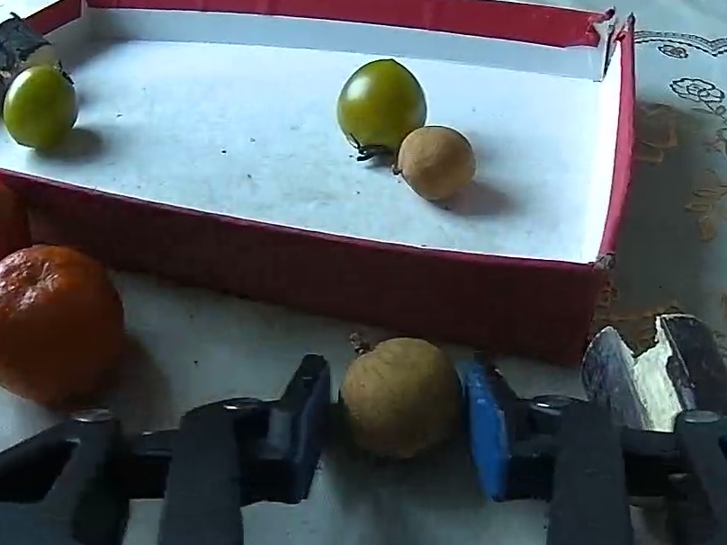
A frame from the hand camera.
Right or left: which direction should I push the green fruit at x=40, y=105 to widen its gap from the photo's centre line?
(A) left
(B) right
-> (A) left
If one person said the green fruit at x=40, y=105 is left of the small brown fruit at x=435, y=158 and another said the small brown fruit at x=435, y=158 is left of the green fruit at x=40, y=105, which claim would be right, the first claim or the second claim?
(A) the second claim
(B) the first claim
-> (B) the first claim
